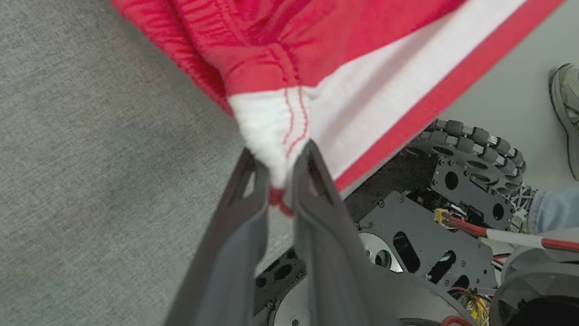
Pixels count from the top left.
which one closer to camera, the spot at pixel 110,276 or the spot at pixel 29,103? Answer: The spot at pixel 29,103.
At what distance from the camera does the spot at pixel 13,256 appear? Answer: 14.8 cm.
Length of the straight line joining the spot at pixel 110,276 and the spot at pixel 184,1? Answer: 12.1 cm.
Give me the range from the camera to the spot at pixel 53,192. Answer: 15.2 cm.
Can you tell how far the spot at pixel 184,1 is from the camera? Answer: 13.5 cm.
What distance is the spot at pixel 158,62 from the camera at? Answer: 16.6 cm.
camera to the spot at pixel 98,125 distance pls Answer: 15.7 cm.
